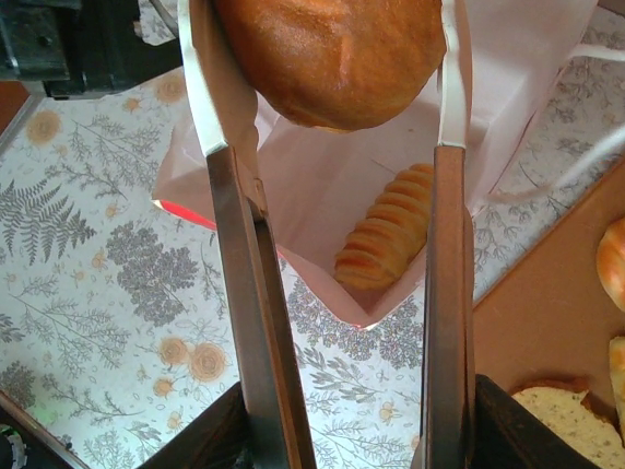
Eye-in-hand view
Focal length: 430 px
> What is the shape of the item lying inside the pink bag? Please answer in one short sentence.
The item is elongated with a ridged surface.
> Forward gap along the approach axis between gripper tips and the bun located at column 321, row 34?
5.8 cm
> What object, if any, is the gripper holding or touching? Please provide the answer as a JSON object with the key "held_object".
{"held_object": "round brown bun"}
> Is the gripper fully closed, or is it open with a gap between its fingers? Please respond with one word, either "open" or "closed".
Open
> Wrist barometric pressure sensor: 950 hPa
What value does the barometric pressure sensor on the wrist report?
950 hPa
